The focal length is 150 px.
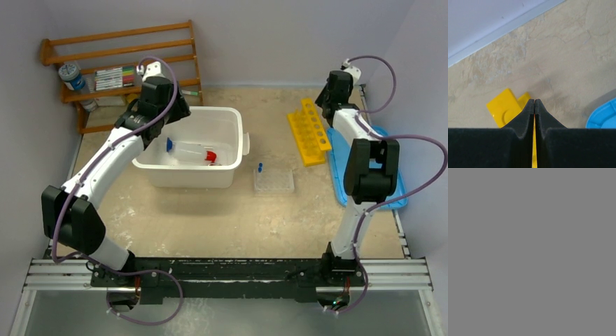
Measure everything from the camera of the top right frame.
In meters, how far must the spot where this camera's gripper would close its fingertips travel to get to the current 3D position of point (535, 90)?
0.13

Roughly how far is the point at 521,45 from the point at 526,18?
61 millimetres

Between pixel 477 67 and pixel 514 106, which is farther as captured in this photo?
pixel 477 67

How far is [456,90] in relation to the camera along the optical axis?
0.33 meters

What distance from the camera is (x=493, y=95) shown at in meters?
0.30

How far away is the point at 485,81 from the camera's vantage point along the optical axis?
12.22 inches

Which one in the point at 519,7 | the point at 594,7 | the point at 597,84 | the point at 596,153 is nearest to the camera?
the point at 596,153

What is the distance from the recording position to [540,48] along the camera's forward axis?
0.29 meters

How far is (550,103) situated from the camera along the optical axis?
0.886ft

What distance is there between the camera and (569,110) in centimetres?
26.0

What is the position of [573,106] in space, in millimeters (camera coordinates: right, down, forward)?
(71, 38, 259)

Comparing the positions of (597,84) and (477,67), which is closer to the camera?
(597,84)

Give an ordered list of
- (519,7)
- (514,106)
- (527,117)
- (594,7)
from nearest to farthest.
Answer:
(527,117), (514,106), (594,7), (519,7)

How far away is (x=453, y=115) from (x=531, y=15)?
262mm

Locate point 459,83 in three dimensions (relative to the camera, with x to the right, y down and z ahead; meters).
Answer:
(-0.155, -0.002, 0.326)

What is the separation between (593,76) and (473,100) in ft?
0.78

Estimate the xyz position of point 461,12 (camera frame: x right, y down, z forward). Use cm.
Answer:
(-12.3, -12.6, 26.7)

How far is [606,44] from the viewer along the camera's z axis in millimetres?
262

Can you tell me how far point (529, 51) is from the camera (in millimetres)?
296

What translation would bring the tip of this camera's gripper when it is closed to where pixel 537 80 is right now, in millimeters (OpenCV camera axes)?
(8, -24, 134)

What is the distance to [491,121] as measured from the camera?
0.29m

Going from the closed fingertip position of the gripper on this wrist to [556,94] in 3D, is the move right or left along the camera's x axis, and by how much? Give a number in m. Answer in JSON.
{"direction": "right", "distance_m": 0.042}

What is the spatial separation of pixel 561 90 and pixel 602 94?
0.226 ft

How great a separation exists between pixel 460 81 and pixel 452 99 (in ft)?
0.13

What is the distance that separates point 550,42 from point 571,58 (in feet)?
0.17

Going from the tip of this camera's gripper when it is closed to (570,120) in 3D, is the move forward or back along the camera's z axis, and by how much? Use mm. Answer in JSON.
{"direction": "forward", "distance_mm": 107}

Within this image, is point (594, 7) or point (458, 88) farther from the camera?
point (458, 88)
